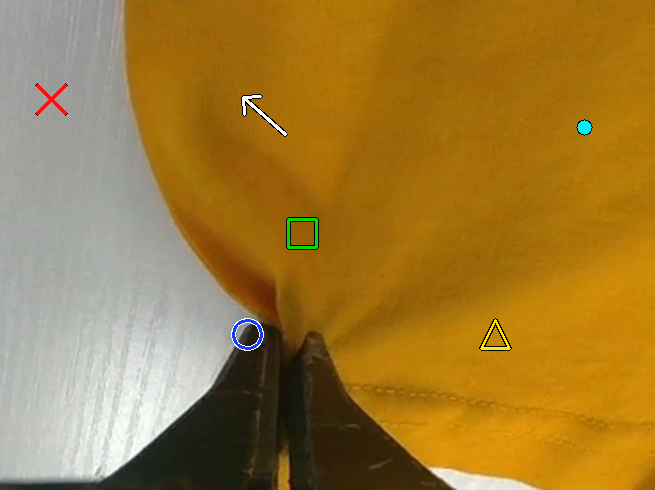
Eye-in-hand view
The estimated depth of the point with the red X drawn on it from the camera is 12 centimeters.
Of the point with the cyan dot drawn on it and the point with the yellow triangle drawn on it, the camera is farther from the point with the yellow triangle drawn on it.
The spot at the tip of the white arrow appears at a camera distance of 12 centimeters.
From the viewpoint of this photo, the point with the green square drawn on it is 14 centimeters away.
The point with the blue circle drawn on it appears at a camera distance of 14 centimeters.
